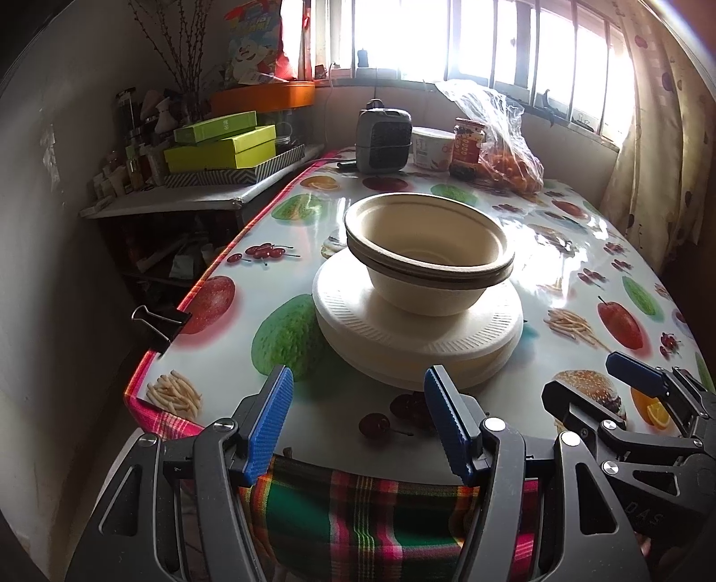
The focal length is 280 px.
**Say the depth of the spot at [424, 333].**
7.4 inches

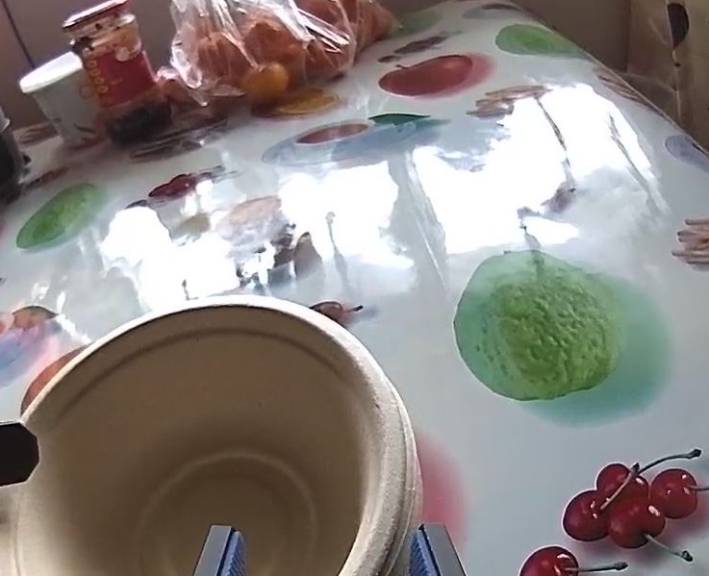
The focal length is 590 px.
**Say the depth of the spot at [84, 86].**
20.5 inches

